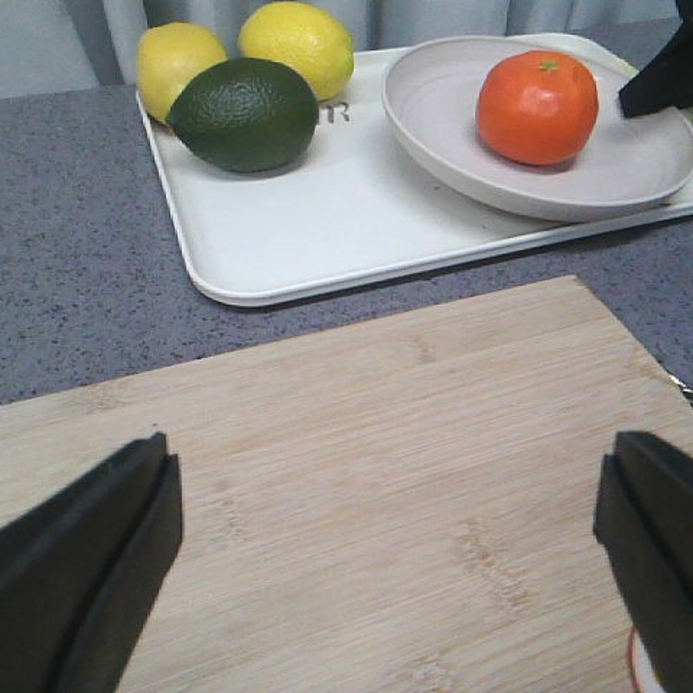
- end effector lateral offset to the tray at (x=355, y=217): 1.6 cm to the left.
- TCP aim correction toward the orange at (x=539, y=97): 9.1 cm to the right, 4.6 cm up.
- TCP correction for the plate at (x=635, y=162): 16.4 cm to the right, 0.3 cm up.
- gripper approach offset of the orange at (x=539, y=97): 33.3 cm.
